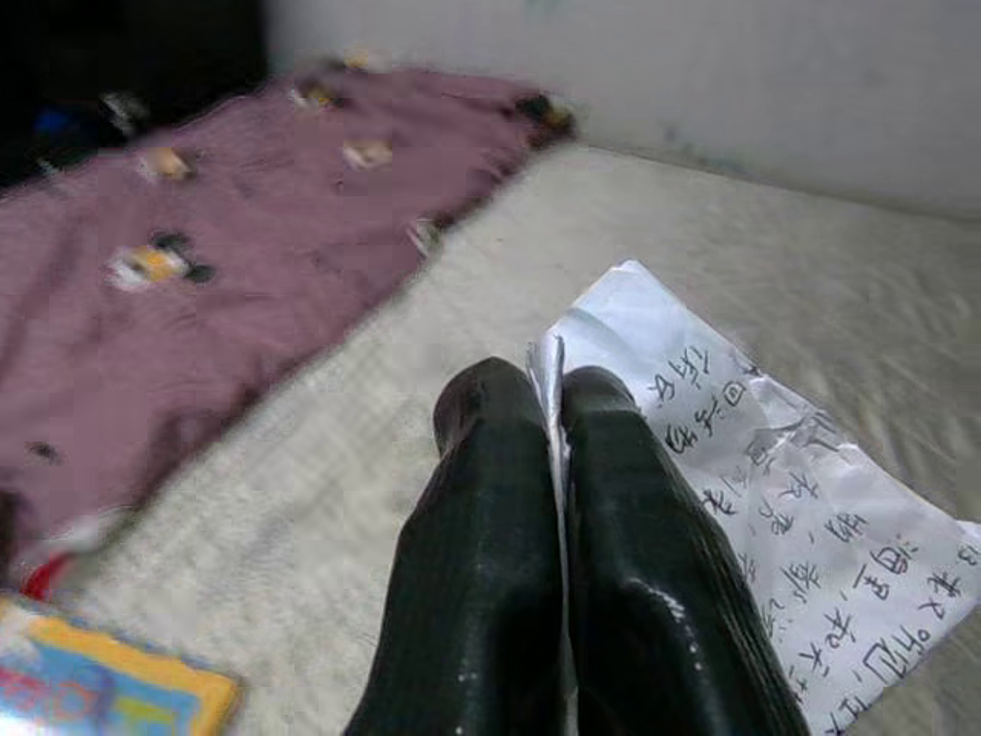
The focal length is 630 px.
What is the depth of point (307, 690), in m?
0.408
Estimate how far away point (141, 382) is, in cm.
59.0
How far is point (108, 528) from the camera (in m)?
0.481
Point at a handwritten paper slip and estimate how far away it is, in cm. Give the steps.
Position in the image: (860, 574)
Edges: (585, 295), (920, 657)
Apparent span = √((920 - 585)² + (657 - 295)²) = 493 px
True span ≈ 8.3 cm
Distance from the camera = focal length · true span / apparent span = 630 · 8.3 / 493 = 10.6 cm
